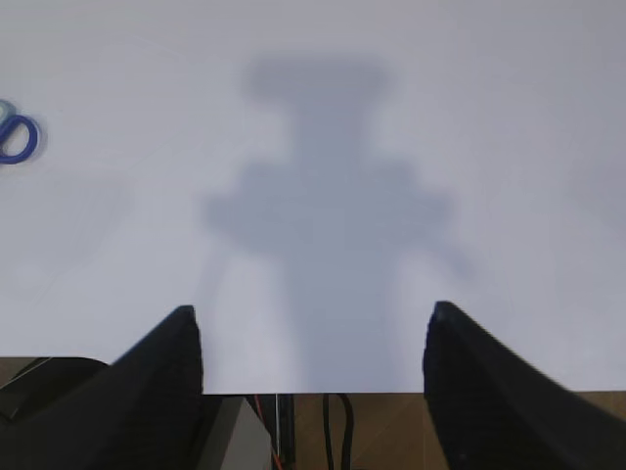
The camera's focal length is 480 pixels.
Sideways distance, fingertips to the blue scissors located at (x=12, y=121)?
19.8 centimetres left

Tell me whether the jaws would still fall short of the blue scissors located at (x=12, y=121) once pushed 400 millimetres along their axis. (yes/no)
no

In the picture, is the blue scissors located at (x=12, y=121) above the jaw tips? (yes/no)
yes

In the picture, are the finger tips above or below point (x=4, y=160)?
below

